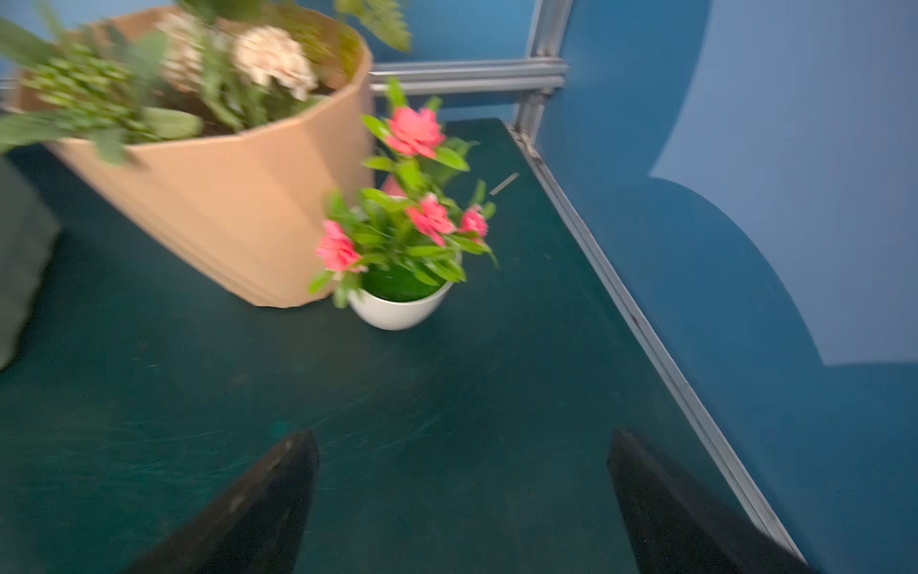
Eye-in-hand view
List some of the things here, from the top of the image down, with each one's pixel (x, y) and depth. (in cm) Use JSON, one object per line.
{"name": "large beige plant pot", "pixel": [245, 209], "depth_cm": 20.7}
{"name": "pink flower potted plant", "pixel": [394, 256], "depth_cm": 21.3}

